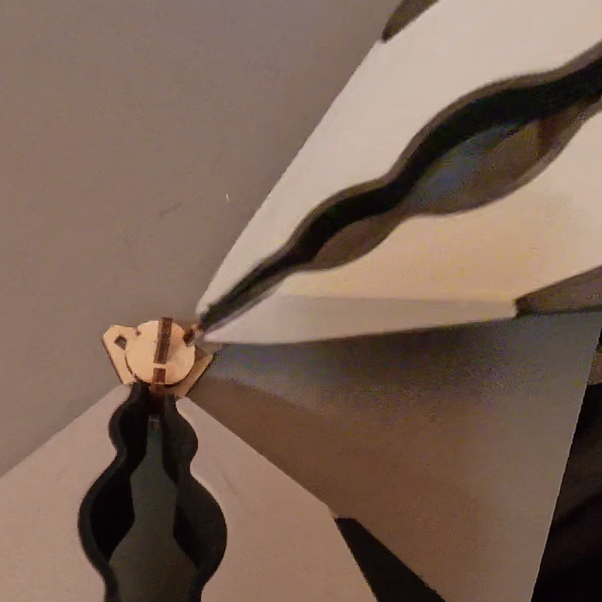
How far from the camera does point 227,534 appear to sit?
86 mm

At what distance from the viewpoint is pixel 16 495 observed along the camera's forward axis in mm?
86

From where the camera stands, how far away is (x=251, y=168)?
0.203 m

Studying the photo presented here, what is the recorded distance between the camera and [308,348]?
0.593ft

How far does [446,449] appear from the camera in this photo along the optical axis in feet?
0.607

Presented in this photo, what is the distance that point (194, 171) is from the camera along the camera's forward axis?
0.193 meters
